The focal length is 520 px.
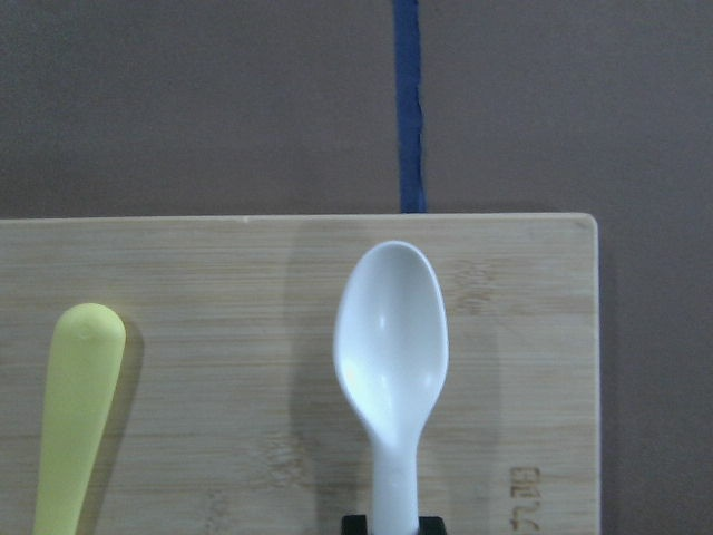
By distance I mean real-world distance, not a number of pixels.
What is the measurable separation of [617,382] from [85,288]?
0.20 metres

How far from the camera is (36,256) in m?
0.18

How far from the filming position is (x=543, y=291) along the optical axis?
7.06 inches

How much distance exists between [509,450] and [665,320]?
0.08 m

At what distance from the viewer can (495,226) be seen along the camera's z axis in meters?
0.18

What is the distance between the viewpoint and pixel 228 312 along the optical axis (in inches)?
7.04

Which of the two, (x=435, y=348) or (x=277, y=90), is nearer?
(x=435, y=348)

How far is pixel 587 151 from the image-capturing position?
7.70 inches

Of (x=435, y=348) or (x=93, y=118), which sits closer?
(x=435, y=348)

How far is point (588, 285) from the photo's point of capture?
179 mm

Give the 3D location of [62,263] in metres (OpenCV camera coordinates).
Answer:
(-0.102, -0.002, 0.179)

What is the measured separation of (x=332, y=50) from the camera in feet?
0.65

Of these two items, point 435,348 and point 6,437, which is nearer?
point 435,348

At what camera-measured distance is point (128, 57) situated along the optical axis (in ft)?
0.64

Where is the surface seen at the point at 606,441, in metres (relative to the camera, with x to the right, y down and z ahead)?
(0.093, 0.064, 0.192)

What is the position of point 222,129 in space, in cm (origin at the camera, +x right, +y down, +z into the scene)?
(-5.1, -5.3, 19.5)

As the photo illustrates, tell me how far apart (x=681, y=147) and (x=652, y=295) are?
2.26 inches

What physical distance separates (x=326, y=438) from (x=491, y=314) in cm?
7.1

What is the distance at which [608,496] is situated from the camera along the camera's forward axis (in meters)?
0.19

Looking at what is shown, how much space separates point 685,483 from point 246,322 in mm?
171

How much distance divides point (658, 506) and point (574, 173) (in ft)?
0.42
